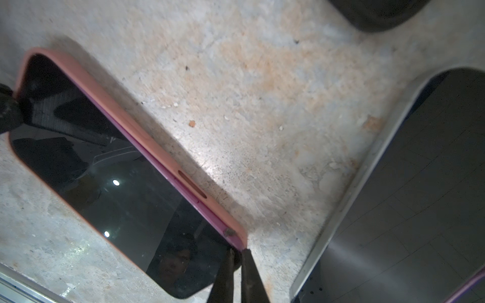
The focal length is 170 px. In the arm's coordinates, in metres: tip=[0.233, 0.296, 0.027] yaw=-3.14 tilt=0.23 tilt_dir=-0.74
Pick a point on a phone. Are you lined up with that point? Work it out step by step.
Phone: pixel (79, 142)
Where the gripper would land: (236, 237)
Gap right in the image ≈ -0.083 m
Gap up in the image ≈ 0.059 m
Image right, in the arm's axes = (cos(yaw), sin(yaw)) = (cos(-3.14), sin(-3.14)) = (-1.000, -0.002)
Image up, in the arm's axes = (-sin(yaw), cos(yaw)) = (0.002, -1.000)
Move = gap right * image right + gap up * image up = -0.083 * (-1.000, -0.002) + 0.059 * (0.002, -1.000) = (0.083, -0.059) m
Goal = tip + move = (0.233, 0.296) + (0.083, -0.059) = (0.316, 0.237) m
Length of the move = sqrt(0.083^2 + (-0.059)^2) = 0.102 m
Lined up (within 0.02 m)? 0.102 >= 0.02, so no
